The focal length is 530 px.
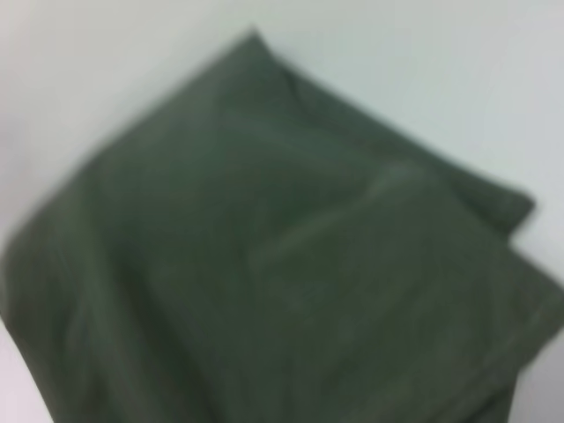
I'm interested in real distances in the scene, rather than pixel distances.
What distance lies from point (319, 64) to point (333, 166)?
10.0cm

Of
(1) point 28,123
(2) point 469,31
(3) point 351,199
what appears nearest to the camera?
(3) point 351,199

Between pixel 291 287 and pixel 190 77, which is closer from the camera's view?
pixel 291 287

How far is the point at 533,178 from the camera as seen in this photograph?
32.3 centimetres

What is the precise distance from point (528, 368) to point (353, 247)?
0.112 meters

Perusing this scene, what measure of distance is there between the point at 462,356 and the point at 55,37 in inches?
17.51

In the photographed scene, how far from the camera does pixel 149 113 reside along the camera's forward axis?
0.420 meters

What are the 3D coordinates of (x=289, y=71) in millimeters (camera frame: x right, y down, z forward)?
(2, -109, 411)

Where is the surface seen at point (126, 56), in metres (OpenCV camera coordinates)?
(-0.138, -0.135, 0.462)

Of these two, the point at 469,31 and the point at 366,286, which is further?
the point at 469,31

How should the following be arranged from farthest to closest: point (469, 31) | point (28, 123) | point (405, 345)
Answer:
point (28, 123), point (469, 31), point (405, 345)

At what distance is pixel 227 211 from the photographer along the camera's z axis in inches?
13.90

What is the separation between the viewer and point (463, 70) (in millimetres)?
375

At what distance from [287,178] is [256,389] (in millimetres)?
137

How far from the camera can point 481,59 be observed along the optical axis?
0.377 meters

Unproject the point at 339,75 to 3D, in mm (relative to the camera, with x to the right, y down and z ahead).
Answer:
(39, -103, 398)

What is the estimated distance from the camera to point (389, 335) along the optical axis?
292 mm

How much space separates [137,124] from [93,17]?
0.155 m

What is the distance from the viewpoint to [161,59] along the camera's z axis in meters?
0.450

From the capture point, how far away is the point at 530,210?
313 millimetres

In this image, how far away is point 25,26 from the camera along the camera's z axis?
51.7cm

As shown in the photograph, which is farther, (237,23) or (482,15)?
(237,23)

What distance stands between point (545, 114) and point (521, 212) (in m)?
0.077
